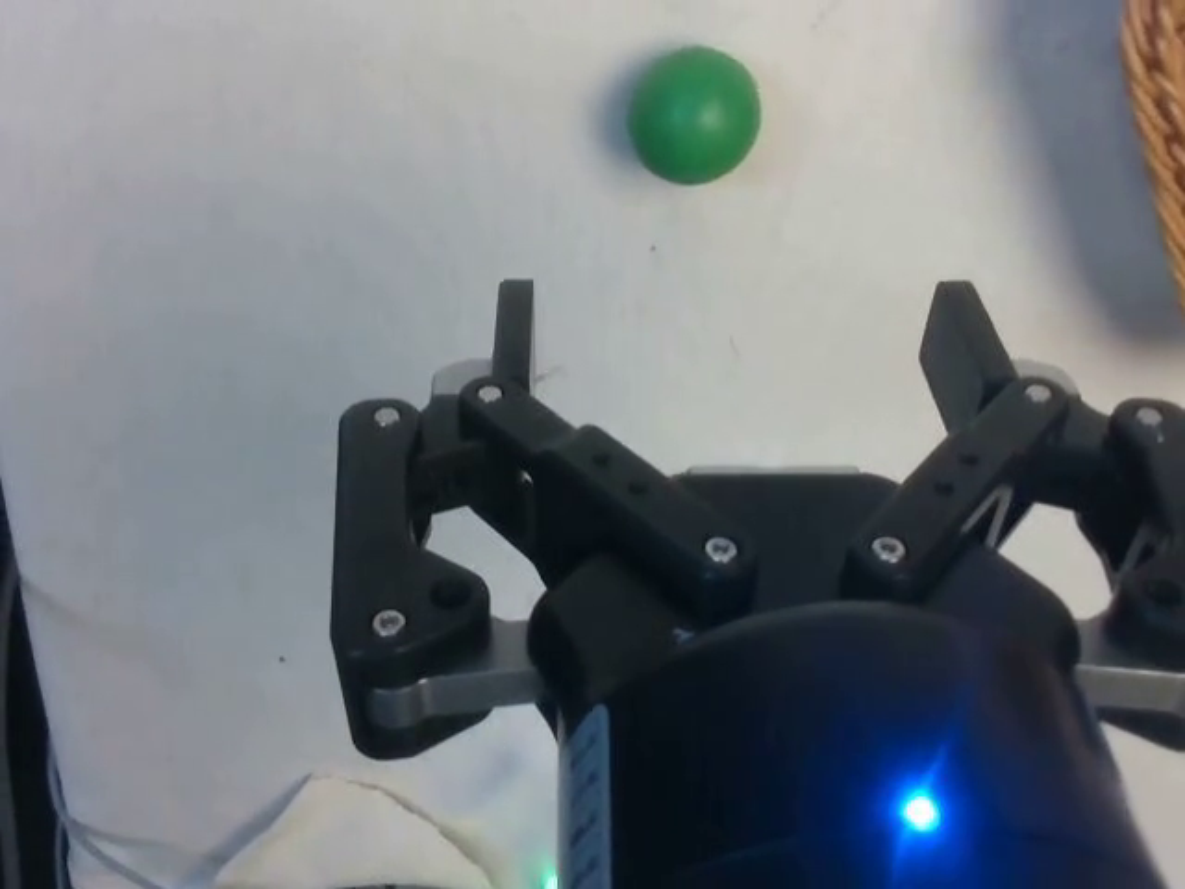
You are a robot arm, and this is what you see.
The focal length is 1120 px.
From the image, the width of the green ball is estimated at 1.7 in.
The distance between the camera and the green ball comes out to 14.2 in.
